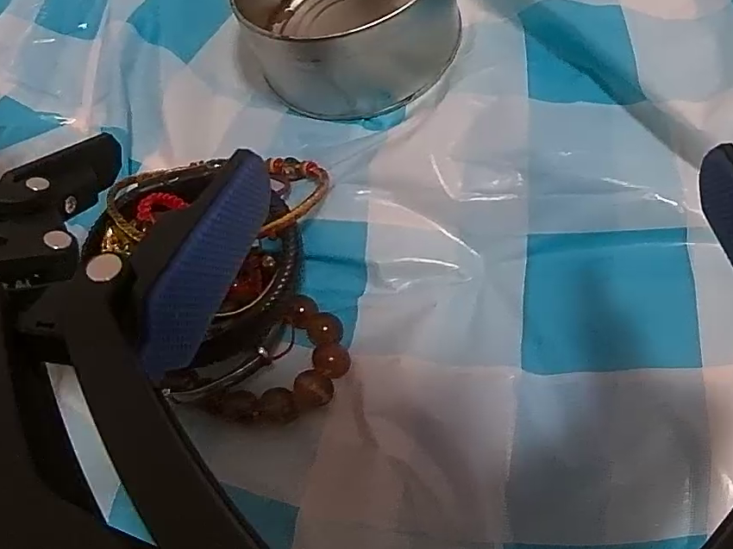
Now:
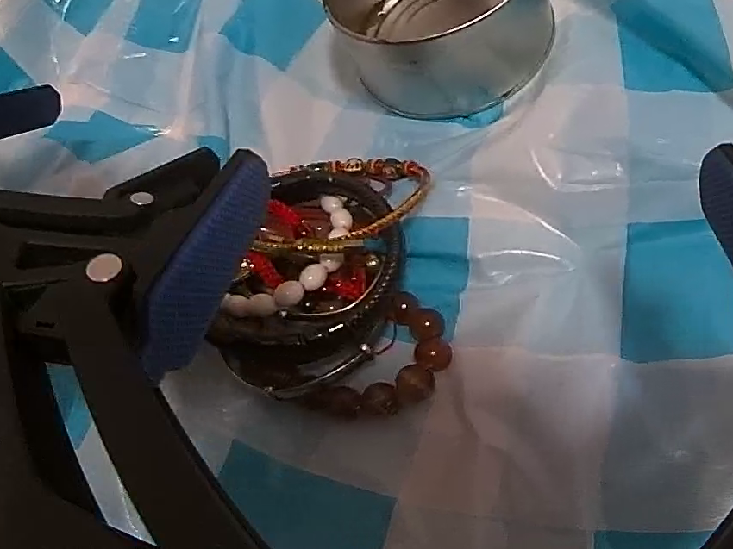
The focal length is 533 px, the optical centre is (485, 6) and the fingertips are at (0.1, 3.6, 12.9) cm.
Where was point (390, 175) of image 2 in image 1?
[289, 175]
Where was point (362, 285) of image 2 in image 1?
[258, 287]
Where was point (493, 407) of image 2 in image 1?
[394, 416]
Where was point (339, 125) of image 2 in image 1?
[239, 122]
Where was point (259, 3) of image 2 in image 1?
out of view
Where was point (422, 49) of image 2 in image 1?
[326, 48]
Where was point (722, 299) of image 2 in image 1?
[625, 312]
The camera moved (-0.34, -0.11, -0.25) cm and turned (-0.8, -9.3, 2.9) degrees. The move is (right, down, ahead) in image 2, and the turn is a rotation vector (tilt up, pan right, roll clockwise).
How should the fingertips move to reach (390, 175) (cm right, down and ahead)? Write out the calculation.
Same point in image 1: (289, 175)
Lens distortion: too large to triangulate
Estimated depth ≈ 20.1 cm
Right of the camera ≈ -3.7 cm
Down from the camera ≈ 6.7 cm
From the fingertips = (right, down, depth) − fingertips = (-3.7, 6.7, 20.1) − (0.1, 3.6, 12.9) = (-3.8, 3.1, 7.2) cm
Between the fingers? no
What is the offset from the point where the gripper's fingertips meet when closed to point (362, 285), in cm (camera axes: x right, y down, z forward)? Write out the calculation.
Same point in image 1: (258, 287)
Lens distortion: too large to triangulate
Estimated depth ≈ 14.7 cm
Right of the camera ≈ -3.8 cm
Down from the camera ≈ 8.7 cm
From the fingertips = (right, down, depth) − fingertips = (-3.8, 8.7, 14.7) − (0.1, 3.6, 12.9) = (-3.9, 5.1, 1.8) cm
Between the fingers? no
